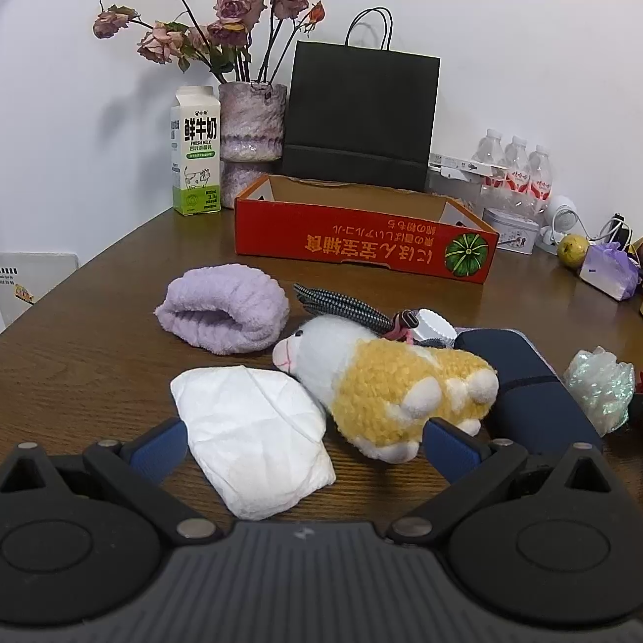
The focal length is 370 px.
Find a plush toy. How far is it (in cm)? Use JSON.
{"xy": [380, 389], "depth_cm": 16.7}
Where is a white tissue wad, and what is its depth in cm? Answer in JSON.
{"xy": [256, 429], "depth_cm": 19.3}
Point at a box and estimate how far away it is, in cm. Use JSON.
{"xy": [286, 217], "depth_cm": 40.8}
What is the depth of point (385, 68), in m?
0.49
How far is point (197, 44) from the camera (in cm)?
50.3
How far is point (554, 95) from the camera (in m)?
0.54
